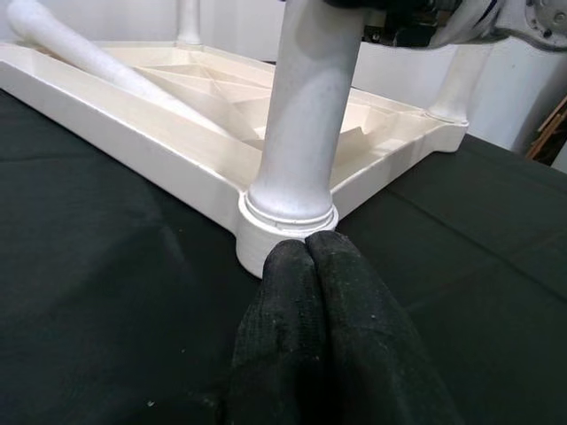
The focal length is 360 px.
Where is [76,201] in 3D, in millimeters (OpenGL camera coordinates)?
(-132, 7, -226)

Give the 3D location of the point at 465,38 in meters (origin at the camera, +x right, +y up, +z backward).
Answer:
(0.099, 0.097, -0.200)

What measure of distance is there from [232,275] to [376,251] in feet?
0.332

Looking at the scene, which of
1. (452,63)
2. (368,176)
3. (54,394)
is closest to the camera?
(54,394)

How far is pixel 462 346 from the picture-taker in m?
0.181

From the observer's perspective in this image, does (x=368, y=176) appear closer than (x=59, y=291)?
No

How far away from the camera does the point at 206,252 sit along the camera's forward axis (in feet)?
0.662

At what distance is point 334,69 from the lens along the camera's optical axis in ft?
0.455

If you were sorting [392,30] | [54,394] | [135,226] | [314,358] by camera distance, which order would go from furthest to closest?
[135,226] > [392,30] > [54,394] > [314,358]

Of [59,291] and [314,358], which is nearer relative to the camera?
[314,358]

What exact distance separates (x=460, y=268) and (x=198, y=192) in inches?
6.95

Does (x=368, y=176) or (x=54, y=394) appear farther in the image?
(x=368, y=176)

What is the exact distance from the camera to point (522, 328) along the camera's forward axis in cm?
19.7

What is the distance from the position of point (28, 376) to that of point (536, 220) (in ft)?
1.229

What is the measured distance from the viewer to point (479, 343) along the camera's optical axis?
0.184 metres

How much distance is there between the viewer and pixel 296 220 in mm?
165

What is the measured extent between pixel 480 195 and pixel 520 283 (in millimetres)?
140

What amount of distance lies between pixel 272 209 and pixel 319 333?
0.106 meters

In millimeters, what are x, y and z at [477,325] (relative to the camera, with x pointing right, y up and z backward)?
(104, -61, -195)

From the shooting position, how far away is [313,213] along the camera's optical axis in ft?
0.549

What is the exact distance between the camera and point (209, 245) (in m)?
0.206

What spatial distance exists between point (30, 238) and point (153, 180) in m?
0.078

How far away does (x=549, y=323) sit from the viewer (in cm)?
20.4
